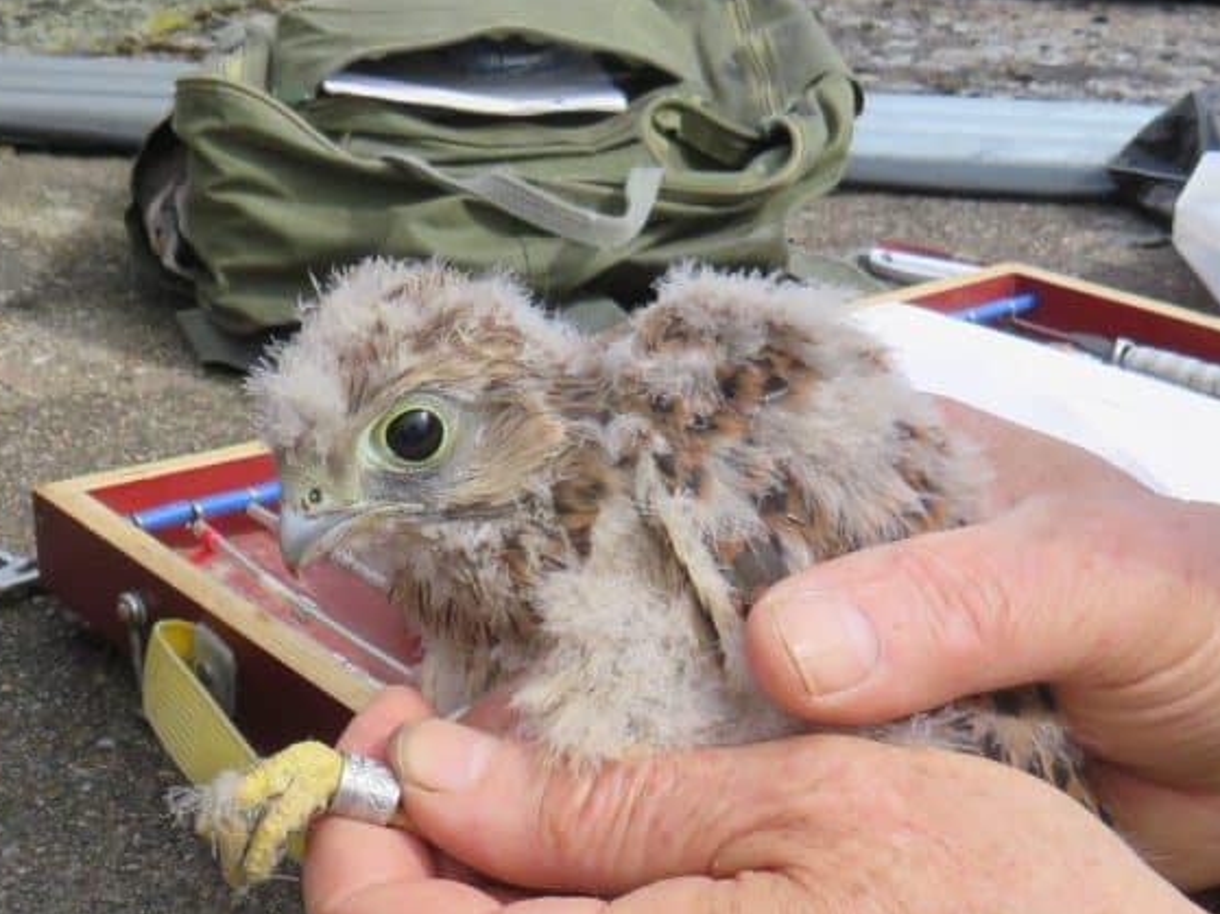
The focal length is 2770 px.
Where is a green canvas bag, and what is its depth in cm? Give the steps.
Pixel: (505, 169)
Opposite edges: (136, 201), (854, 94)
Span in the image = √((854 − 136)² + (201 − 94)²) = 726 px
True span ≈ 23.6 cm
Depth = focal length × true span ÷ span in the image = 2770 × 23.6 ÷ 726 = 90.0 cm
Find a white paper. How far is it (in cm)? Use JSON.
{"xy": [1181, 430], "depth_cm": 73.9}
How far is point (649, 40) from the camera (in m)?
0.949
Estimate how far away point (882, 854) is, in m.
0.505
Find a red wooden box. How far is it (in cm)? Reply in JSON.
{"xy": [380, 646], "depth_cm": 64.5}
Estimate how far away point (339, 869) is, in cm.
52.7
